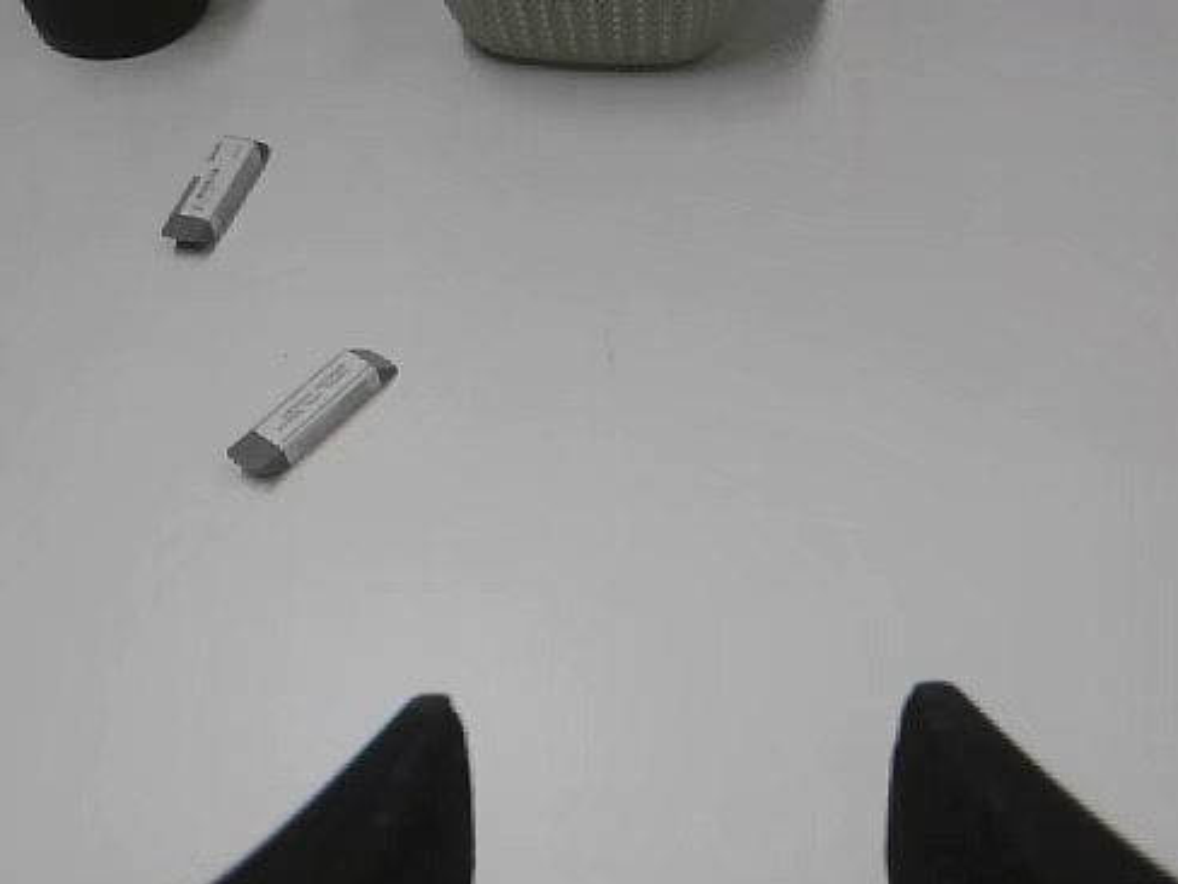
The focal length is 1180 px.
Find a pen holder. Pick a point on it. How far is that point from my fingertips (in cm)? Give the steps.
Where the fingertips would meet: at (686, 784), depth ~ 12.1 cm
Pen holder: at (614, 35), depth ~ 49.4 cm
Forward = object depth - fingertip depth = 49.4 - 12.1 = 37.3 cm
Right of the fingertips ~ -3.3 cm
Down from the fingertips ~ -23.3 cm
Straight-line distance = sqrt(forward**2 + right**2 + down**2) = sqrt(37.3**2 + (-3.3)**2 + (-23.3)**2) = 44.1 cm
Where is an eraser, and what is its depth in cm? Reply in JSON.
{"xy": [218, 192], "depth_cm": 46.0}
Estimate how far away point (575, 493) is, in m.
0.40
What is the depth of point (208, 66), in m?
0.52
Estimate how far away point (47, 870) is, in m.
0.33
